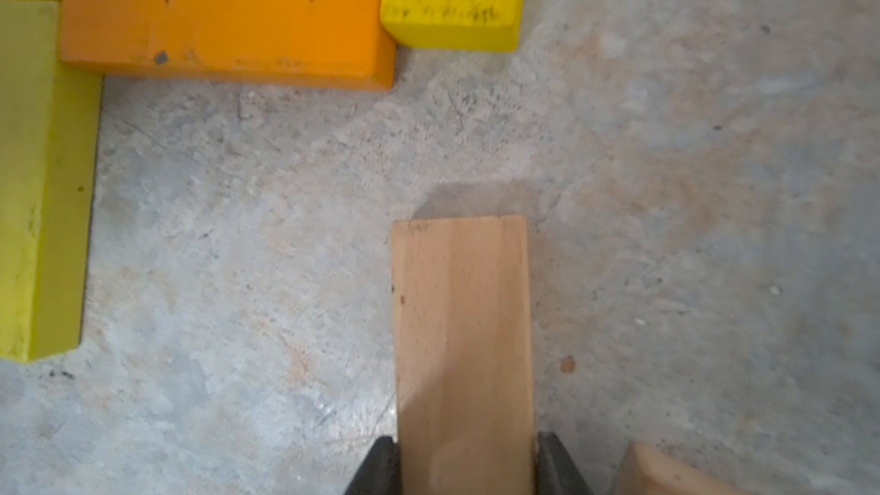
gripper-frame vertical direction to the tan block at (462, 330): up
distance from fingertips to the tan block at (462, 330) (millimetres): 26
